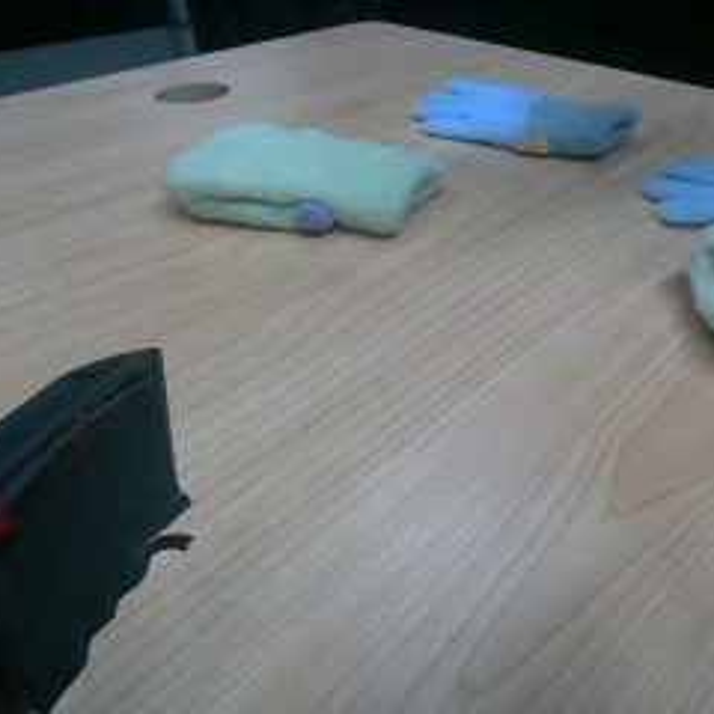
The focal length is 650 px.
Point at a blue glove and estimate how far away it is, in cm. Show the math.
Pixel: (531, 117)
Endpoints: (418, 102), (630, 137)
Span in pixels = √((630 − 418)² + (137 − 102)²) = 215 px
True span ≈ 12.8 cm
Distance = focal length × true span / span in pixels = 650 × 12.8 / 215 = 38.7 cm
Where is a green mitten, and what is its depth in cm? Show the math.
Pixel: (298, 177)
Endpoints: (169, 163), (429, 196)
Span in pixels = √((429 − 169)² + (196 − 163)²) = 262 px
True span ≈ 11.3 cm
Distance = focal length × true span / span in pixels = 650 × 11.3 / 262 = 28.0 cm
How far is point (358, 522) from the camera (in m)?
0.16
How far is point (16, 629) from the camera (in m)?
0.06
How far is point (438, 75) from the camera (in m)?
0.47
